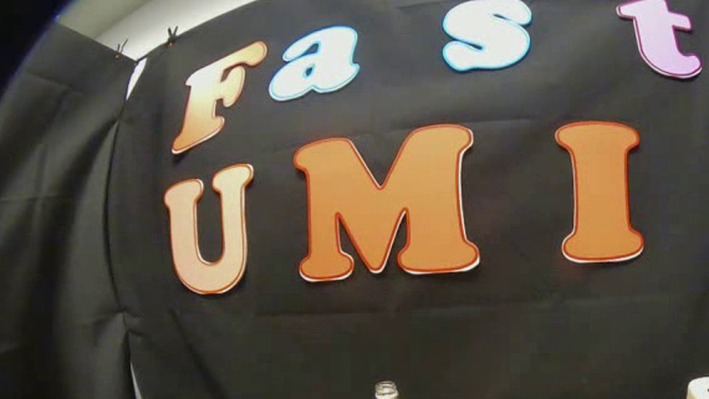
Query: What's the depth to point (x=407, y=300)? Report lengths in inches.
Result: It's 28.5 inches away.
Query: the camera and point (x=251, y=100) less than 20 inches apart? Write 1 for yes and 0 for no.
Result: 0
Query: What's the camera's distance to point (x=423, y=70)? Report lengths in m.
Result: Estimated at 0.804 metres.
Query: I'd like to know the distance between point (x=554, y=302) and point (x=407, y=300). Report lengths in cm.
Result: Straight line: 27.8 centimetres.
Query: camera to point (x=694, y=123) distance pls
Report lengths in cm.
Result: 58.5 centimetres from the camera.
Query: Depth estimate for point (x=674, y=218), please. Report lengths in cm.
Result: Close to 56.6 centimetres.
